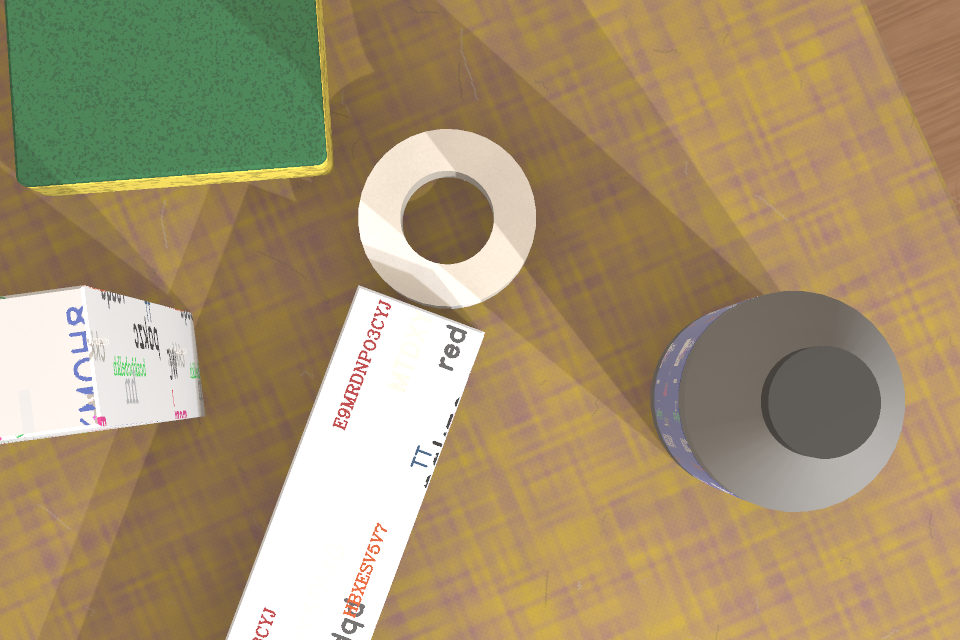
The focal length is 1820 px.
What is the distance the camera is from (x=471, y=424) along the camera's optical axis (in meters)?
0.636

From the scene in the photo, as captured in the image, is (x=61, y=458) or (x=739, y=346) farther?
(x=61, y=458)

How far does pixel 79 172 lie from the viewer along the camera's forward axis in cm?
60.4

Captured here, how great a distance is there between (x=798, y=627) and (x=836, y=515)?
41mm

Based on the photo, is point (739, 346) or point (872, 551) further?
point (872, 551)

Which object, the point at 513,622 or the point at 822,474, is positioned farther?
the point at 513,622

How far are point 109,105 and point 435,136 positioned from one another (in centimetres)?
10.9

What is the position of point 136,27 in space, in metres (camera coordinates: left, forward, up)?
(0.114, 0.606, 0.097)

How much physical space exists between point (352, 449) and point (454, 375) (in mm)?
41

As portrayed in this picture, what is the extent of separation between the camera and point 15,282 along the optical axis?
0.638 meters

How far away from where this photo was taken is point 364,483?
597 mm

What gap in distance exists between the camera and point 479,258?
0.619m

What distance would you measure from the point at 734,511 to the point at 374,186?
0.552ft

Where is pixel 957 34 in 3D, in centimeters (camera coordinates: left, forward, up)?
(-41.4, 157.8, 24.8)

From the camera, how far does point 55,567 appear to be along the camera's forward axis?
634 mm

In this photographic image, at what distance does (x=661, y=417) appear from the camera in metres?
0.602

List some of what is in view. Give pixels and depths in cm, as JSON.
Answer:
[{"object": "bottle", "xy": [780, 400], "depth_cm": 48.3}]

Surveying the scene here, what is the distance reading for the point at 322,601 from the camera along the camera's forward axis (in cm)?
59.6
